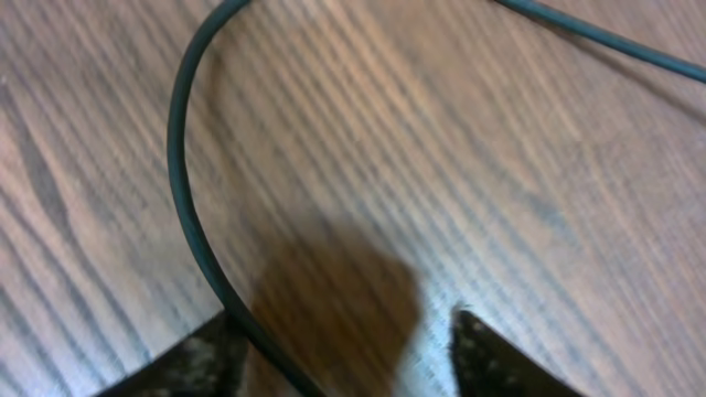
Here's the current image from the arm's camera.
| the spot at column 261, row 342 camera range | 101 millimeters |
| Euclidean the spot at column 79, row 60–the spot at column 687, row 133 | 209 millimeters |
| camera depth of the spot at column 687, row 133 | 135 millimeters |
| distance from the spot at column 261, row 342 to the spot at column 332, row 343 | 21 millimeters |
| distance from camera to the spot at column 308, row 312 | 107 millimeters |
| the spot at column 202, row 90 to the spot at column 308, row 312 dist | 73 millimeters |
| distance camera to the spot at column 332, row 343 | 108 millimeters |
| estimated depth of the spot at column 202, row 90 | 106 millimeters |
